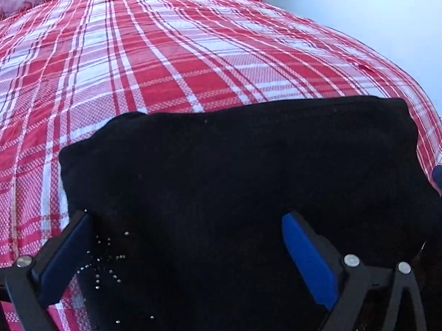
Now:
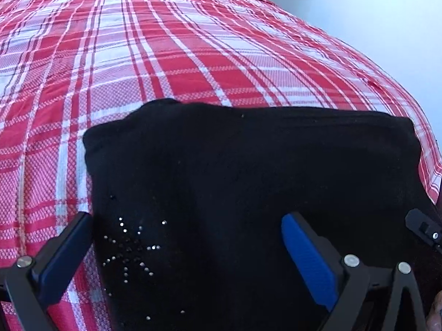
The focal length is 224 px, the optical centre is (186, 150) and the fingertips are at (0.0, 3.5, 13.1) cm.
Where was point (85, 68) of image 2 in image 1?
[68, 89]
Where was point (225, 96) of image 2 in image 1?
[197, 101]
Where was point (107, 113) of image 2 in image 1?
[84, 131]
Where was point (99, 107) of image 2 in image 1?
[77, 126]
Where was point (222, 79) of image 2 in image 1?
[196, 83]
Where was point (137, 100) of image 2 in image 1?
[111, 116]
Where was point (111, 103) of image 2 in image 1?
[88, 121]
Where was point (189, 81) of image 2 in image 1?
[162, 90]
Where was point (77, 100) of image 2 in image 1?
[59, 122]
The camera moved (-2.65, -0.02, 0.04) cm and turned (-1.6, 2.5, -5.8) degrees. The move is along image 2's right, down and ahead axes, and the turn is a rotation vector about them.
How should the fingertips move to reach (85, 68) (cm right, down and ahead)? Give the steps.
In image 1: (68, 89)
Lens distortion: too large to triangulate
Depth ≈ 21.2 cm
Right of the camera ≈ -10.9 cm
Down from the camera ≈ -8.8 cm
From the fingertips = (right, down, depth) - fingertips = (-10.9, -8.8, 21.2) - (0.0, 3.5, 13.1) = (-10.9, -12.3, 8.1) cm
Between the fingers? no
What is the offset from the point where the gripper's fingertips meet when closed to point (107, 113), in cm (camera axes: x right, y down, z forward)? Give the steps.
In image 1: (84, 131)
Lens distortion: too large to triangulate
Depth ≈ 16.2 cm
Right of the camera ≈ -6.1 cm
Down from the camera ≈ -2.8 cm
From the fingertips = (right, down, depth) - fingertips = (-6.1, -2.8, 16.2) - (0.0, 3.5, 13.1) = (-6.1, -6.3, 3.1) cm
Between the fingers? no
